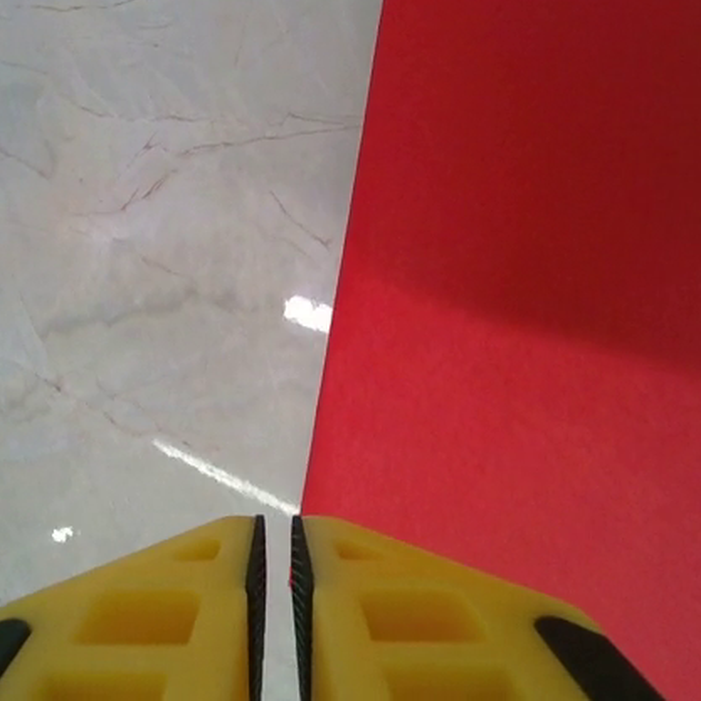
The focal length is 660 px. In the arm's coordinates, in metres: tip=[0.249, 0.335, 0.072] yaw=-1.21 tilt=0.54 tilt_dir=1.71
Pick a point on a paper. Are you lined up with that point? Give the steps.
Paper: pixel (580, 231)
Where the gripper would land: (416, 383)
Offset right in the image ≈ 0.027 m
Offset up in the image ≈ 0.037 m
Image right, in the arm's axes = (cos(yaw), sin(yaw)) = (cos(-1.21), sin(-1.21)) = (0.353, -0.936)
Image up, in the arm's axes = (-sin(yaw), cos(yaw)) = (0.936, 0.353)
Move = offset right * image right + offset up * image up = 0.027 * (0.353, -0.936) + 0.037 * (0.936, 0.353) = (0.044, -0.012) m
Goal = tip + move = (0.249, 0.335) + (0.044, -0.012) = (0.293, 0.323) m
Distance to move = sqrt(0.044^2 + (-0.012)^2) = 0.046 m
Lined up (within 0.02 m)? 0.046 >= 0.02, so no
